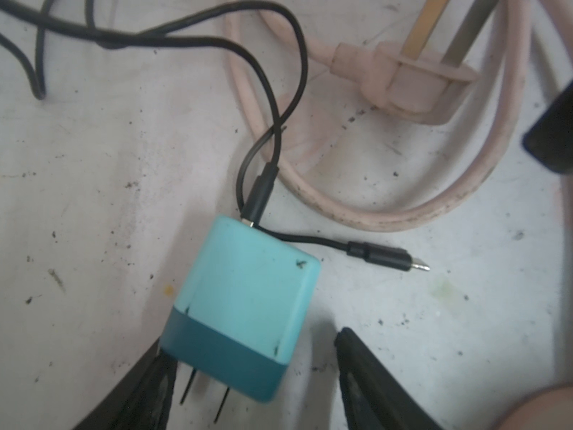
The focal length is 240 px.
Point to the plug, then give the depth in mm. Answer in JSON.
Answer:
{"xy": [243, 297], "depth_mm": 76}

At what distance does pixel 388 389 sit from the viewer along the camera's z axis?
0.228 ft

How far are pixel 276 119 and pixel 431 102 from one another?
0.187 feet

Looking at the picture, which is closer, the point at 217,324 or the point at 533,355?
the point at 217,324

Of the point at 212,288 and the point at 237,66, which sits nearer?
the point at 212,288

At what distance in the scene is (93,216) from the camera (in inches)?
3.90

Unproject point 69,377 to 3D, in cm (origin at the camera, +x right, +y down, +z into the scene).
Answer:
(-9.0, 6.3, 9.2)

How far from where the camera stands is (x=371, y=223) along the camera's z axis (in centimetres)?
10.0

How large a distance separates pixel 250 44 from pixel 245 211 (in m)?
0.077

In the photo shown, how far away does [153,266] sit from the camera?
9.9 cm

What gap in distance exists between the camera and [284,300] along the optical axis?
0.077m

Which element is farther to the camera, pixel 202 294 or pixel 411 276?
pixel 411 276

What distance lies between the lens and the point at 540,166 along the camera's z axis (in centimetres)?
11.7

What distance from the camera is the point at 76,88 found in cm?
10.4

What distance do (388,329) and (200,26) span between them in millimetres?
154

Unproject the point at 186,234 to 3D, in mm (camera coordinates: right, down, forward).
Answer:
(-44, 8, 102)

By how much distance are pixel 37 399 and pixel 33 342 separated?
0.021 m

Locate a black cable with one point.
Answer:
[304,67]

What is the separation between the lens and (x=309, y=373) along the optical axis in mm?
101
